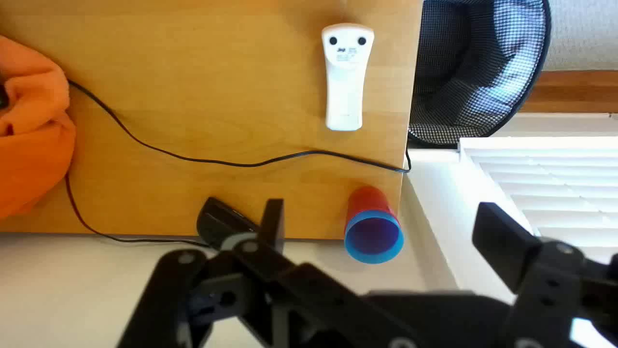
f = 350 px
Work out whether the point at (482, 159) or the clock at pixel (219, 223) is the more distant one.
The point at (482, 159).
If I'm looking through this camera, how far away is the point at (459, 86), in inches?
40.4 inches.
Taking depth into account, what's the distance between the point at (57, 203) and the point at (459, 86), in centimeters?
100.3 centimeters.
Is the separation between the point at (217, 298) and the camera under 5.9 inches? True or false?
True.
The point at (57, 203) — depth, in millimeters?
579 millimeters.
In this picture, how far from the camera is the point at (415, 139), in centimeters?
94.1 centimeters.
